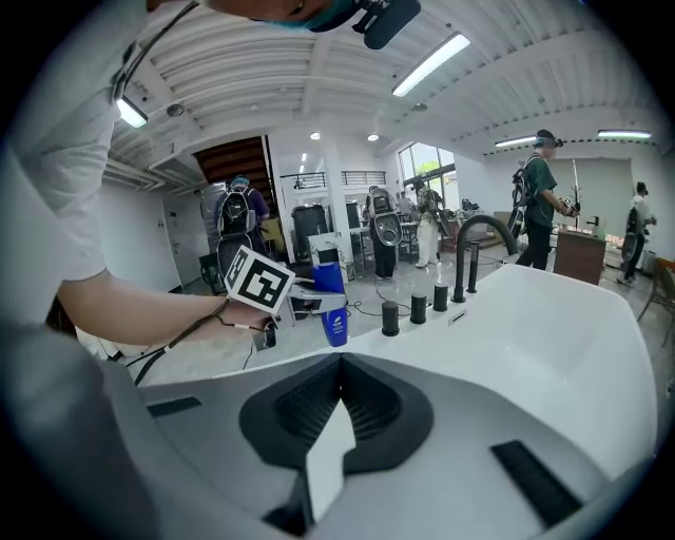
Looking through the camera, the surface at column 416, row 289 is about 196 cm away.
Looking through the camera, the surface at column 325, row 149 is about 223 cm away.
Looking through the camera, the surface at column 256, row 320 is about 23 cm away.
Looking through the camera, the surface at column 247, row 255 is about 19 cm away.
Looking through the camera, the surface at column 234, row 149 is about 217 cm away.
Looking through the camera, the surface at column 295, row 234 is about 275 cm away.
